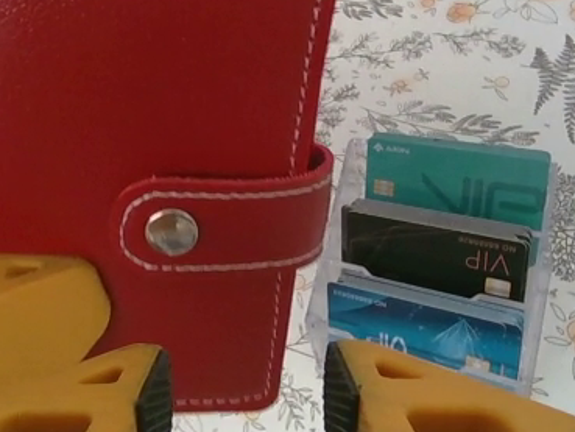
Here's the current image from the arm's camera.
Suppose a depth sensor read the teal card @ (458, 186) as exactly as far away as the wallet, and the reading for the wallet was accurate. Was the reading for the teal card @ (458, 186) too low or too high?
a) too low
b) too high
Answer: a) too low
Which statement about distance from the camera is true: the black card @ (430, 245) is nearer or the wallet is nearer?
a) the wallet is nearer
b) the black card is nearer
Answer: a) the wallet is nearer
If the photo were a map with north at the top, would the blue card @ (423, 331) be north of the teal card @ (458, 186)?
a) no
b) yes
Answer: a) no
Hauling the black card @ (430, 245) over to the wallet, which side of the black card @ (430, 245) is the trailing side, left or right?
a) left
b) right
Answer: b) right
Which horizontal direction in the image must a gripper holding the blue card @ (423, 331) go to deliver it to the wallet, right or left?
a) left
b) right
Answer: a) left
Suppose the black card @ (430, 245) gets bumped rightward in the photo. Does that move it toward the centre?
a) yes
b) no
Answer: b) no
